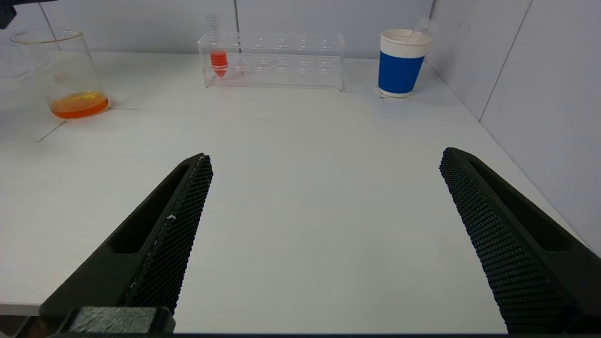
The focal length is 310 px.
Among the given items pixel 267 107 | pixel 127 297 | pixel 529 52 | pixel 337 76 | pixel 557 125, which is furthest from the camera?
pixel 337 76

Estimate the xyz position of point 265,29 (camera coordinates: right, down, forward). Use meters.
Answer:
(-0.078, -0.303, 0.644)

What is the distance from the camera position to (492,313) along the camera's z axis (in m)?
0.221

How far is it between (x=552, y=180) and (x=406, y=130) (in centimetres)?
17.3

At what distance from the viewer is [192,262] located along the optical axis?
0.250 meters

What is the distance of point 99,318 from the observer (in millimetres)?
60

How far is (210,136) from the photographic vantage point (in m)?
0.402

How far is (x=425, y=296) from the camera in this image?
230 mm

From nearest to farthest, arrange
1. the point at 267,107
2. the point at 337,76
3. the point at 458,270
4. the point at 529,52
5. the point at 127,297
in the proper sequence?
the point at 127,297
the point at 458,270
the point at 529,52
the point at 267,107
the point at 337,76

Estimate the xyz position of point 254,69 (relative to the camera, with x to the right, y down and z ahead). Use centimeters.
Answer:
(-9.1, -19.4, 56.9)

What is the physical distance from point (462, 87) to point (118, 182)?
0.517 metres

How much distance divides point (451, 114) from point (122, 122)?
482mm

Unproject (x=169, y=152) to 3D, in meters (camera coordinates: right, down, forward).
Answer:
(-0.162, -0.025, 0.371)

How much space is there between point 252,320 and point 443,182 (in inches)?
9.68

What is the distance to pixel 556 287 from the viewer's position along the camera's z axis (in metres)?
0.068

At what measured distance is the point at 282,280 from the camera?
240mm

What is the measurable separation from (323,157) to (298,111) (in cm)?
12.4

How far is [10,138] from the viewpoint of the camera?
39.0 cm

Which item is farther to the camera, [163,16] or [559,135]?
[163,16]

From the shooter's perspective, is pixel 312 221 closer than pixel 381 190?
Yes

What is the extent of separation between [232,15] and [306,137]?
38.7cm

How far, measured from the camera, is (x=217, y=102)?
0.482 m

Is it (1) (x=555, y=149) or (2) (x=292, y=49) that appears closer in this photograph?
(1) (x=555, y=149)
